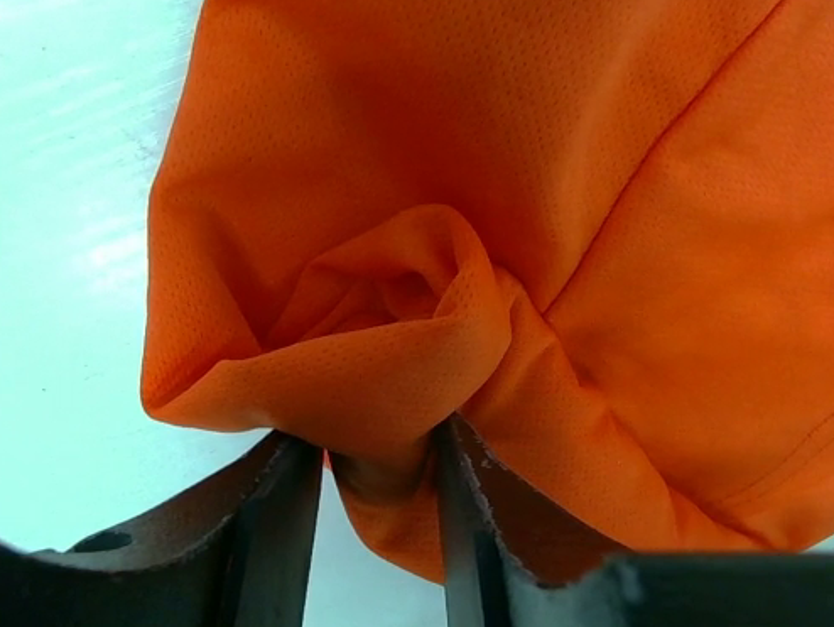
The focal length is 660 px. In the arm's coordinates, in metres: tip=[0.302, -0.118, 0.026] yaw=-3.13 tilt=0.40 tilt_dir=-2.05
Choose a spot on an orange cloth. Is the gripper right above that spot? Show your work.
Orange cloth: pixel (588, 195)
Spot straight below the gripper: (378, 422)
Gap right in the picture ≈ 0.047 m
Gap up in the picture ≈ 0.047 m
Picture right, in the arm's axes = (cos(yaw), sin(yaw)) = (cos(-3.13), sin(-3.13)) = (-1.000, -0.012)
Picture up, in the arm's axes = (-sin(yaw), cos(yaw)) = (0.012, -1.000)
Move = gap right * picture right + gap up * picture up = 0.047 * (-1.000, -0.012) + 0.047 * (0.012, -1.000) = (-0.046, -0.048) m
Goal = tip + move = (0.302, -0.118) + (-0.046, -0.048) = (0.256, -0.166) m
Distance to move = sqrt((-0.046)^2 + (-0.048)^2) = 0.066 m
Lined up (within 0.02 m)? 0.066 >= 0.02, so no
